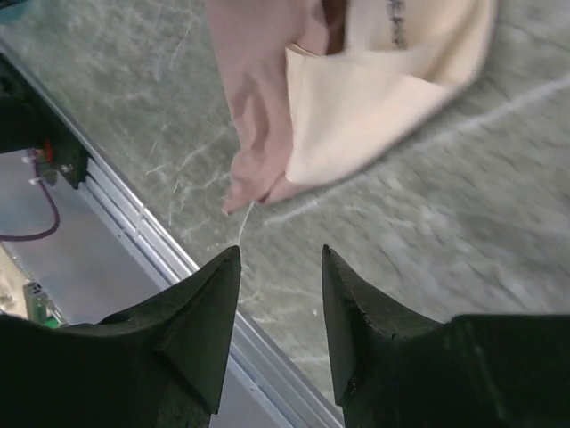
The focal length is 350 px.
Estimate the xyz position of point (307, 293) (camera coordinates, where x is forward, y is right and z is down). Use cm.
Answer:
(28.4, 1.3, 6.6)

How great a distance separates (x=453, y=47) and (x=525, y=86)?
3.6 centimetres

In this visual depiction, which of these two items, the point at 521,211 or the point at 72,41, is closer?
the point at 521,211

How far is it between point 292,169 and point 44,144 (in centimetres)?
39.8

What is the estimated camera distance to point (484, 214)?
18.5 cm

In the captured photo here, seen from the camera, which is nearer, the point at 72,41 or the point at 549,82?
the point at 549,82

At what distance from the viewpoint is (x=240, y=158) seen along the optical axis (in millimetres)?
245

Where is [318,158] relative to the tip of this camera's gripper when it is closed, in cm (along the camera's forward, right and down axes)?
(4.8, 2.0, -4.9)

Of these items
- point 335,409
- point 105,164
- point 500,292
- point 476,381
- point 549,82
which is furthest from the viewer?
point 105,164

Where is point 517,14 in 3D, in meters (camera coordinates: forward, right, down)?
(0.148, 0.096, -0.084)

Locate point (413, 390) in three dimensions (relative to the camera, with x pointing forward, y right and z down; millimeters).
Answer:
(47, 16, 24)

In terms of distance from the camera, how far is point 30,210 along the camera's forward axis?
1.923 feet

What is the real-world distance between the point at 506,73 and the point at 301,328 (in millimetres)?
238

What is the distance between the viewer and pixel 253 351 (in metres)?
0.36

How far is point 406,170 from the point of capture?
7.89 inches

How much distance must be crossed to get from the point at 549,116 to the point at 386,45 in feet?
0.26

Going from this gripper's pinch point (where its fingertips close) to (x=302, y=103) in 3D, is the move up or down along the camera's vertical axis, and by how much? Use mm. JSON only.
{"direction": "up", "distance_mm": 75}

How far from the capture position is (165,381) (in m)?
0.07

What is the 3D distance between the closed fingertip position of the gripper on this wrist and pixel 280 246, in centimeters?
13.4

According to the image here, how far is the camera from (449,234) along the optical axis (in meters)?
0.20

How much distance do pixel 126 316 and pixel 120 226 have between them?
39.4 centimetres

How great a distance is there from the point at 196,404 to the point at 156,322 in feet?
0.10

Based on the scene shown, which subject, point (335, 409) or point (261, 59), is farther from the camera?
point (335, 409)

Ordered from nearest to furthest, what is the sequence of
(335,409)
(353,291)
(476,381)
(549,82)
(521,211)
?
(476,381) → (353,291) → (549,82) → (521,211) → (335,409)

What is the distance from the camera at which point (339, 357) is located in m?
0.10

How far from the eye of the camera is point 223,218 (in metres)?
0.31

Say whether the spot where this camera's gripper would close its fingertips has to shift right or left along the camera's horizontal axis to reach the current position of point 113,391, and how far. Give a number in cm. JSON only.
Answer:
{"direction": "left", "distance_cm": 2.2}
